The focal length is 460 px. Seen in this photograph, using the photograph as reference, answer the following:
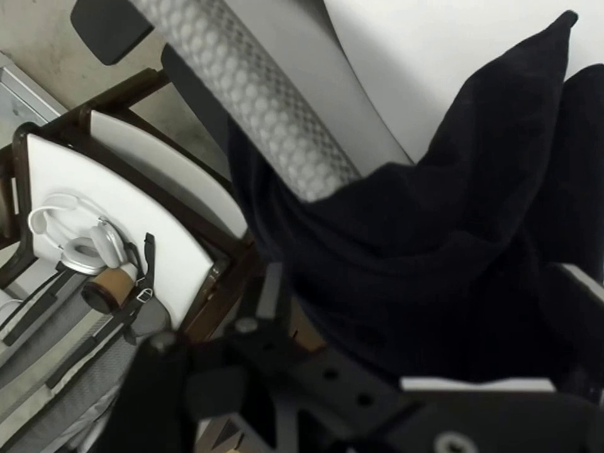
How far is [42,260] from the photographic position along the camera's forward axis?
1061 mm

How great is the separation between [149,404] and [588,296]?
122 millimetres

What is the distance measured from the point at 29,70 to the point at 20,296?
0.789 metres

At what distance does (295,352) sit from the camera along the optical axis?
0.102 metres

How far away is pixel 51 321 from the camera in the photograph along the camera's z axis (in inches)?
37.19

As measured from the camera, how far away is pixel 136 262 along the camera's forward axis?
92.6 cm

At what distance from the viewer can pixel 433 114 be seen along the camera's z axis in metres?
0.438

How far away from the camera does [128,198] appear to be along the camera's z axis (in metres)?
0.843

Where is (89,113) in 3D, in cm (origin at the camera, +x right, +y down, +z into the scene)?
(-42.5, -22.7, 95.5)

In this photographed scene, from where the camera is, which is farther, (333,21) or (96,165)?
(96,165)

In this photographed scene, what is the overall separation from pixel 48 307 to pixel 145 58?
0.706 metres

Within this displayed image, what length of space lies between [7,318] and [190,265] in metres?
0.452

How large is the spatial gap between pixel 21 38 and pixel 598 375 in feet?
5.509

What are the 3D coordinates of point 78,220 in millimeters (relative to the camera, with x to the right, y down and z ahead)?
(-429, -11, 915)

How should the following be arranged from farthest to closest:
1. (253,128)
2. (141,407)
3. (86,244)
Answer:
(86,244) > (253,128) > (141,407)

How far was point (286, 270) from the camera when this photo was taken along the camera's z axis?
5.79 inches

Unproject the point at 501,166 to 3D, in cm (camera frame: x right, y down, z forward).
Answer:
(7.6, -2.3, 17.2)

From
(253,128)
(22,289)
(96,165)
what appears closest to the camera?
(253,128)

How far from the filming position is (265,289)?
0.134 meters

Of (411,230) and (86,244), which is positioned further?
(86,244)

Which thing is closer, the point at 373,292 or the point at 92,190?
the point at 373,292

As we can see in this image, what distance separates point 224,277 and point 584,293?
0.765 metres

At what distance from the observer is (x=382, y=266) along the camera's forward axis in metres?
0.134
